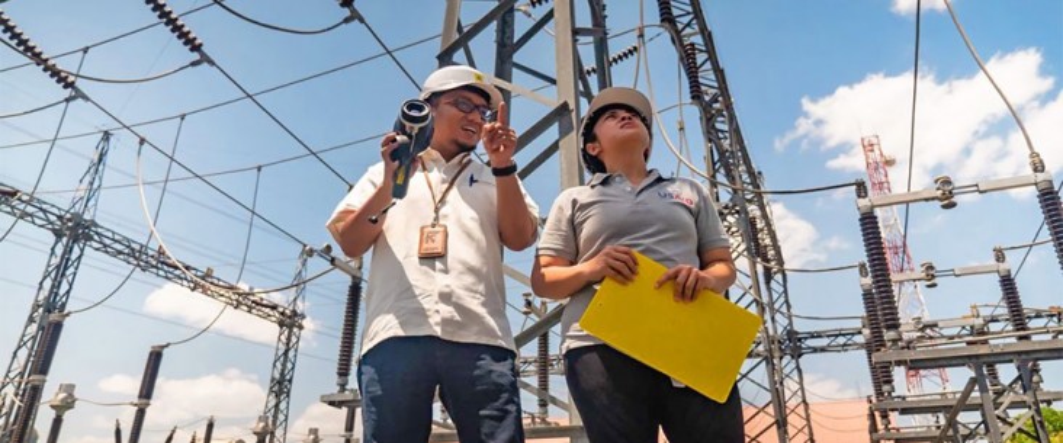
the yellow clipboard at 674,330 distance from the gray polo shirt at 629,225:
0.33 metres
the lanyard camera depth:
2.12 metres
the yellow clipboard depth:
1.75 metres
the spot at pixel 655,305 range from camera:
1.77 metres
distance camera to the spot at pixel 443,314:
1.84 metres
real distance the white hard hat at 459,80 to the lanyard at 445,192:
0.36 metres
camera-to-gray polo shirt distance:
1.95 metres
